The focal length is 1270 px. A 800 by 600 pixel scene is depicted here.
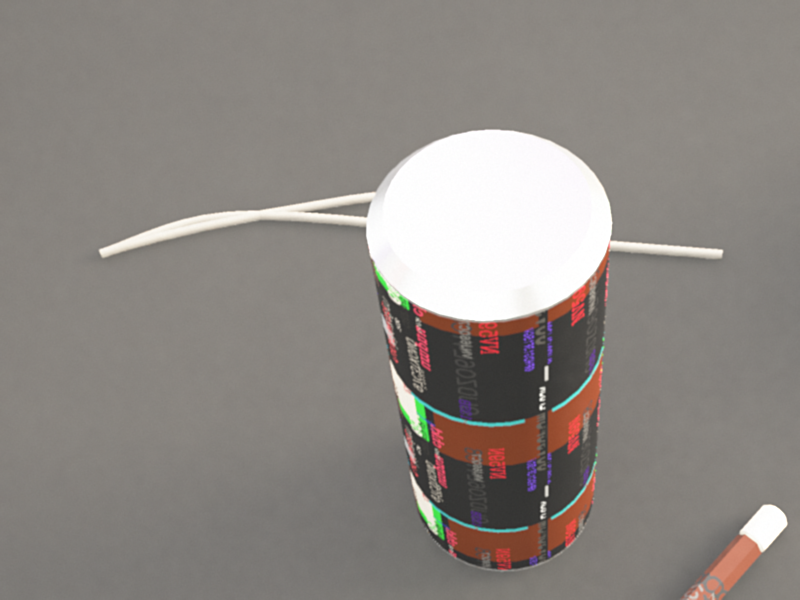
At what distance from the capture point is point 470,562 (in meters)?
0.36

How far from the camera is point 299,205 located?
451mm

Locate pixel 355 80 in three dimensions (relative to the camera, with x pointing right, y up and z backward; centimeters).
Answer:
(-1.7, 8.5, -49.0)

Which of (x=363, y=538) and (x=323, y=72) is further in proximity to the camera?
(x=323, y=72)

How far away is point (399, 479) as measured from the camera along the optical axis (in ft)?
1.27

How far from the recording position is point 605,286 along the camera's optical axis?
28.2 centimetres

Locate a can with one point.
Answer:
(495, 338)

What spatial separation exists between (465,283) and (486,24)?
0.26m

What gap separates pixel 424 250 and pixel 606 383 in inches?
5.91

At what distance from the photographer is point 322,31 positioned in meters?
0.51

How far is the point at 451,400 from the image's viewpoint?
29.0 cm

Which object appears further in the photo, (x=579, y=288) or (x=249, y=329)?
(x=249, y=329)

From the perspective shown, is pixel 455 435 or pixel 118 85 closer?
pixel 455 435

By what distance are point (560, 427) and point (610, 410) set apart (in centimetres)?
9.4

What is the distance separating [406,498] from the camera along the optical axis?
0.38 m

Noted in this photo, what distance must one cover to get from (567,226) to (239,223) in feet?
0.68

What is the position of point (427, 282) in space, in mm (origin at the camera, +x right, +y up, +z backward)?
(6, 4, -263)

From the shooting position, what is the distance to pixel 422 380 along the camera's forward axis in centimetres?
29.1
